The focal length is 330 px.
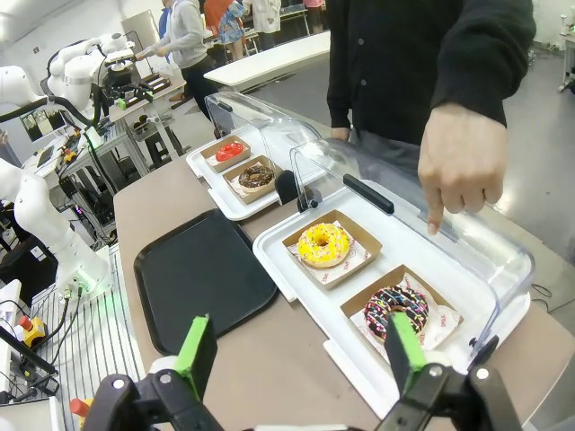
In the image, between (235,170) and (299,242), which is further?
(235,170)

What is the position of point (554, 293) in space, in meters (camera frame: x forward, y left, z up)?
(1.146, -1.271, -0.338)

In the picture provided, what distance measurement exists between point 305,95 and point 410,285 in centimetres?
359.4

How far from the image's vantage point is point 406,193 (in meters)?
0.397

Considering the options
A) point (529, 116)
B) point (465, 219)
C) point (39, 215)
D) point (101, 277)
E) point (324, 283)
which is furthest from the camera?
point (529, 116)

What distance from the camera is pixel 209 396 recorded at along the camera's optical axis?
1.458 feet

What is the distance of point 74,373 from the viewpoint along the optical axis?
67.1cm

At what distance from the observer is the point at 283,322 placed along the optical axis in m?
0.515

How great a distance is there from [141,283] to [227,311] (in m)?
0.241

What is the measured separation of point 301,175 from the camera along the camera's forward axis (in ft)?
2.054

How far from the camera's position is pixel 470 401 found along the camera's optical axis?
0.078 m

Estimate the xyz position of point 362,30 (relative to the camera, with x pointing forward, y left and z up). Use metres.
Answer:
(0.581, -0.155, 0.397)

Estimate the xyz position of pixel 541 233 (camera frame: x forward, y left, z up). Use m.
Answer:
(1.433, -1.424, -0.061)

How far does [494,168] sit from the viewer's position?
0.766 ft

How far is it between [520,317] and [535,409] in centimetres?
14.1

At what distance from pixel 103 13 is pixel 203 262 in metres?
4.805

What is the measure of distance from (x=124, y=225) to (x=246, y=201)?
0.397 metres

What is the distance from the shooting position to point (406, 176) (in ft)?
1.413

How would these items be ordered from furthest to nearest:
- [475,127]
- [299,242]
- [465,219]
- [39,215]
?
1. [39,215]
2. [299,242]
3. [465,219]
4. [475,127]

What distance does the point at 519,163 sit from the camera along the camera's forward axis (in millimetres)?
1863

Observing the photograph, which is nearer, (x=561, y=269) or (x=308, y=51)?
(x=561, y=269)

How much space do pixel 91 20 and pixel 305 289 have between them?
5023 mm

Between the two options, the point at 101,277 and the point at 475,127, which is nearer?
the point at 475,127
